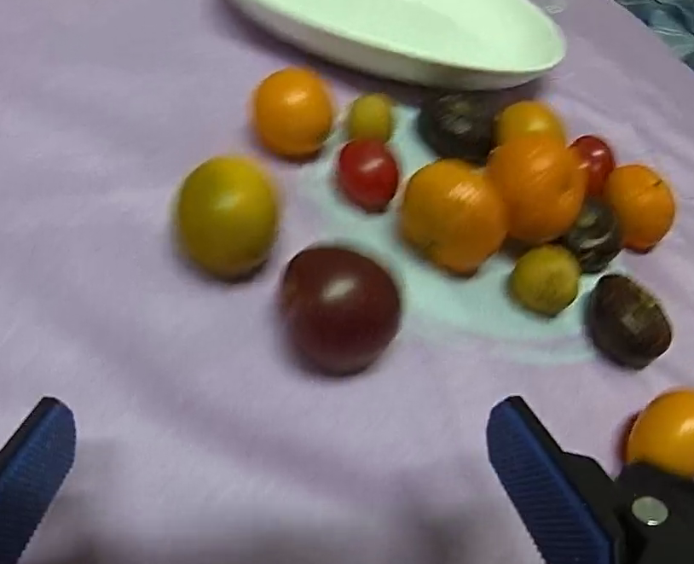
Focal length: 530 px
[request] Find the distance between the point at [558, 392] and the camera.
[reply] 7.2 inches
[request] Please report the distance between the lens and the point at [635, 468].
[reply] 6.0 inches
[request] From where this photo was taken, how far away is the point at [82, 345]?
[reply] 5.9 inches
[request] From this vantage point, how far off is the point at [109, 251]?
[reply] 6.9 inches
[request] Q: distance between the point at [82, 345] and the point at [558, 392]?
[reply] 6.6 inches
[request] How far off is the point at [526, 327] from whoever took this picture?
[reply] 7.8 inches
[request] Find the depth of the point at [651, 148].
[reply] 12.9 inches
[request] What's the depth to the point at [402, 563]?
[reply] 5.2 inches
